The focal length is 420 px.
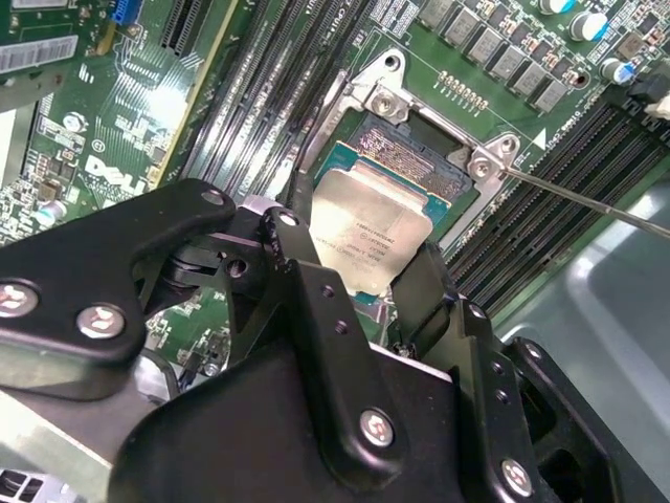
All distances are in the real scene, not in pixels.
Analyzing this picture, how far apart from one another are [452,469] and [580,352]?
0.419 feet

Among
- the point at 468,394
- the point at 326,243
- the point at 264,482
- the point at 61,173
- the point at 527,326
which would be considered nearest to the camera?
the point at 264,482

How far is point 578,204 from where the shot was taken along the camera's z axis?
0.576 feet

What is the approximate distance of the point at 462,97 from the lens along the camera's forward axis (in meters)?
0.156

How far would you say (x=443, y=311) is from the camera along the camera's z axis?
0.403 feet

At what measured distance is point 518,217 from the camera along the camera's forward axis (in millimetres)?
180

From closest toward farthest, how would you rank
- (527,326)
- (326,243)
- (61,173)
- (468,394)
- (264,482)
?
(264,482) < (468,394) < (326,243) < (61,173) < (527,326)

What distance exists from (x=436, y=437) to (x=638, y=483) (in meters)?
0.046

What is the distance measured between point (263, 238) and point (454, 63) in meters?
0.099

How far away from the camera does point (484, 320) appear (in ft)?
0.390

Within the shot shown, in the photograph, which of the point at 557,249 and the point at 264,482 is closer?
the point at 264,482

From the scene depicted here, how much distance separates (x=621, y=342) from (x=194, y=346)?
0.200 m

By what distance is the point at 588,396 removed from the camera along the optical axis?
0.512 feet

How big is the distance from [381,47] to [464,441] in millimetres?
130

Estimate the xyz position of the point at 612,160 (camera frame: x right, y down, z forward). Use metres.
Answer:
(0.112, -0.035, 0.164)

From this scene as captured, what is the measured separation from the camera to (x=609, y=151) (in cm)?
16.3

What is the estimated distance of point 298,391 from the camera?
2.73 inches

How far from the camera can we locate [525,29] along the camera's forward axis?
14.3 centimetres

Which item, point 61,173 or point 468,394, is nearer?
point 468,394

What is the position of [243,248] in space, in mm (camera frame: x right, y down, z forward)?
(-23, 0, 104)

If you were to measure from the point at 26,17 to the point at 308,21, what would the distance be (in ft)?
0.269

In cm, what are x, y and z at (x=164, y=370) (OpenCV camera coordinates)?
(-8.7, 6.3, 21.4)

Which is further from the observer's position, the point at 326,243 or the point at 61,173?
the point at 61,173
